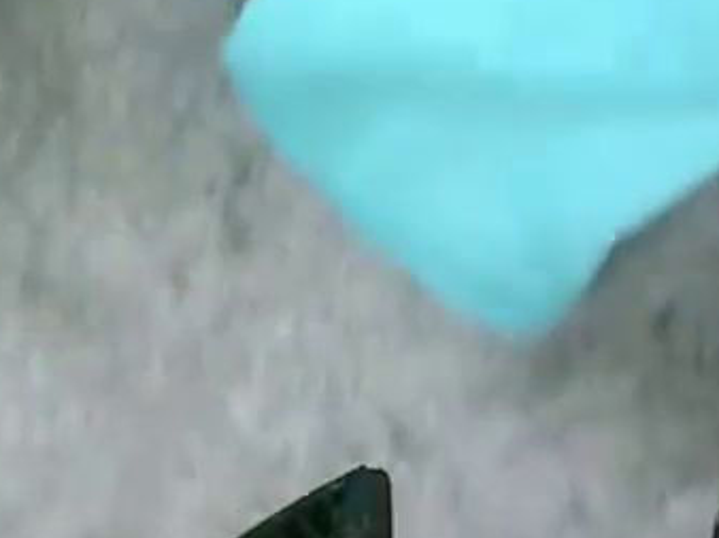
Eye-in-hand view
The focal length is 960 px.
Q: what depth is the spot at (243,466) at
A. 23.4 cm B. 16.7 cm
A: B. 16.7 cm
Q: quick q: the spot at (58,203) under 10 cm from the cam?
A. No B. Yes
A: A. No
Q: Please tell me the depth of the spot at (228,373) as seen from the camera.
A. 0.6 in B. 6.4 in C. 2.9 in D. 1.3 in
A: B. 6.4 in
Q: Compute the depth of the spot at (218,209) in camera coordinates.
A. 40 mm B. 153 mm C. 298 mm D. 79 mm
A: B. 153 mm
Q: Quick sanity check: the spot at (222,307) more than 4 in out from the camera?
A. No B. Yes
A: B. Yes
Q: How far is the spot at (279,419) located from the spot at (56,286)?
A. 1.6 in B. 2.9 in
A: A. 1.6 in
